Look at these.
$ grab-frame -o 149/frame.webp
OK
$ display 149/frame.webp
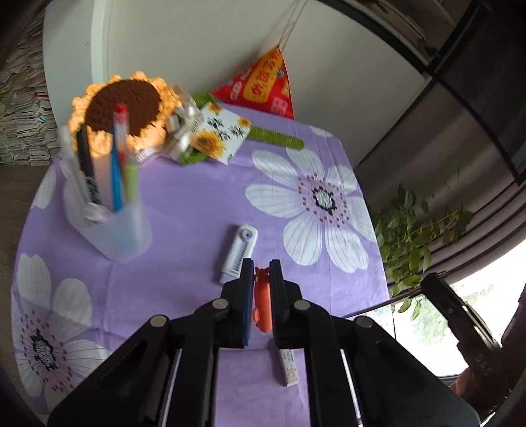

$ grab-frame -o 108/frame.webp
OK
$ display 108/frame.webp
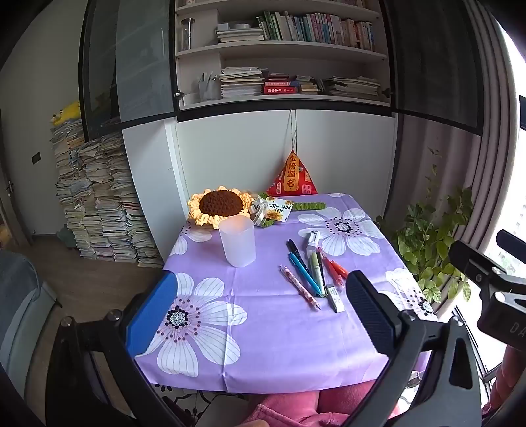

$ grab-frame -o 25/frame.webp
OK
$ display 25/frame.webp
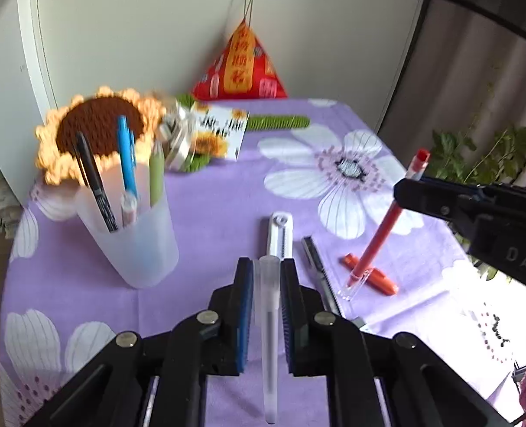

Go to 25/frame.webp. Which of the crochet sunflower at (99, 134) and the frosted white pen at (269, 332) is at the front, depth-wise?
frosted white pen

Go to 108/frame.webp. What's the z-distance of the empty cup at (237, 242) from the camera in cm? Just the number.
40.8

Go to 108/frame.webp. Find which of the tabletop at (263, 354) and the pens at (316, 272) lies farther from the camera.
pens

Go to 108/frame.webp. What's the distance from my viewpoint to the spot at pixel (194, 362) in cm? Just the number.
24.6

